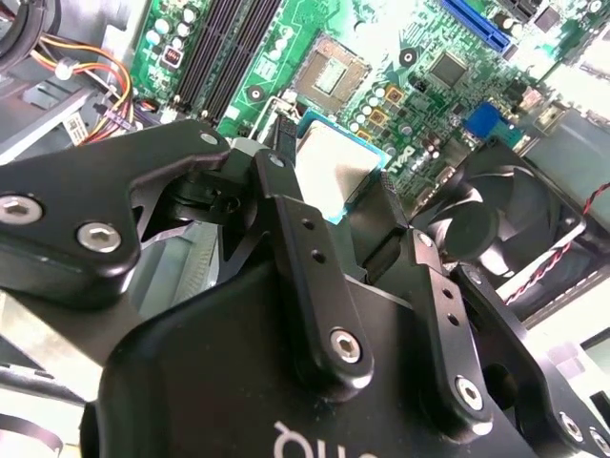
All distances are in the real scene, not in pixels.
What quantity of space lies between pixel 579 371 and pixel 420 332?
0.25 m

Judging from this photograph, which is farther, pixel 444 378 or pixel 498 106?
pixel 498 106

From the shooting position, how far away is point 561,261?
0.574 feet

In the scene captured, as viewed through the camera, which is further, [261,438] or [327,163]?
[327,163]

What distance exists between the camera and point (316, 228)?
0.09 metres

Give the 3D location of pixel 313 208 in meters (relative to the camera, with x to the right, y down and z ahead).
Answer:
(0.003, -0.005, 0.099)

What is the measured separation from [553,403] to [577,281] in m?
0.11

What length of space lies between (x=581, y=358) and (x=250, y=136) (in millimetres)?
288

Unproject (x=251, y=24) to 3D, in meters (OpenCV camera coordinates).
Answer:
(-0.032, -0.126, 0.233)

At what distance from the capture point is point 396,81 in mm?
261

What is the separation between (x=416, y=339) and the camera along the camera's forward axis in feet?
0.29

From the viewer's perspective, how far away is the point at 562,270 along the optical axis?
17.5cm

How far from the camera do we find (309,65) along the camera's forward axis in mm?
250

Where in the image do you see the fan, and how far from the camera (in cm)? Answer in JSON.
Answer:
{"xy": [496, 219], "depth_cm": 20.4}

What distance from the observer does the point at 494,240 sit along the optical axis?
202mm

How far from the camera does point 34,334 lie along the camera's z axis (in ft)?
0.20

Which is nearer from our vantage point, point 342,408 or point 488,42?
point 342,408
